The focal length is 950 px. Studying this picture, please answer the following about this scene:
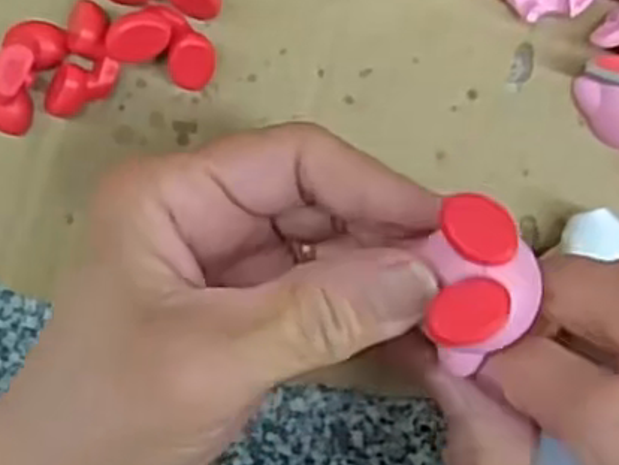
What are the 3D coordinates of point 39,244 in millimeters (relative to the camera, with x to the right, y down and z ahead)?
(-78, 3, 269)

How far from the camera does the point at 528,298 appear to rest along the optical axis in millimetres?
212

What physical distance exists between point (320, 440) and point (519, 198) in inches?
3.75

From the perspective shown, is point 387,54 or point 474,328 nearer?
point 474,328

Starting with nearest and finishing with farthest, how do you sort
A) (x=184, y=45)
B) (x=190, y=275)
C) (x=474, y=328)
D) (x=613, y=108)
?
(x=474, y=328) < (x=190, y=275) < (x=184, y=45) < (x=613, y=108)

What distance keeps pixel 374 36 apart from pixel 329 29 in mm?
14

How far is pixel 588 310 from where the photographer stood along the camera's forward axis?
20.8 centimetres

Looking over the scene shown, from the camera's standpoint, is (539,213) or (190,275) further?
(539,213)

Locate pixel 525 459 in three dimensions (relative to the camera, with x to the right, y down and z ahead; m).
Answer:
(0.050, 0.053, 0.223)

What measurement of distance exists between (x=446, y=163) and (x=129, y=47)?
0.326 ft

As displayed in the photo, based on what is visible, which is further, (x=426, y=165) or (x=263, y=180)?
(x=426, y=165)

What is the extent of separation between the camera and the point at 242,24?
274 mm

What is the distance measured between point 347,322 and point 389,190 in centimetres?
3.5

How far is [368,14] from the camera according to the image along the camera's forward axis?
11.05 inches

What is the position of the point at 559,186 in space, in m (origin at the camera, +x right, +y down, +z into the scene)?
(0.076, -0.014, 0.295)

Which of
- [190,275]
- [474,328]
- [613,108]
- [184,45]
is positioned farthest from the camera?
[613,108]

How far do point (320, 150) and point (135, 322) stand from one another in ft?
0.19

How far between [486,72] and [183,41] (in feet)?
0.30

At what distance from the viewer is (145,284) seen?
0.21 metres

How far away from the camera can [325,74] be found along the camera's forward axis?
0.28 metres

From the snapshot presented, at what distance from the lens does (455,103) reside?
0.29 metres

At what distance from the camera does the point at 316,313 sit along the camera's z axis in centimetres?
20.1

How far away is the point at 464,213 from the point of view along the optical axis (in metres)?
0.20
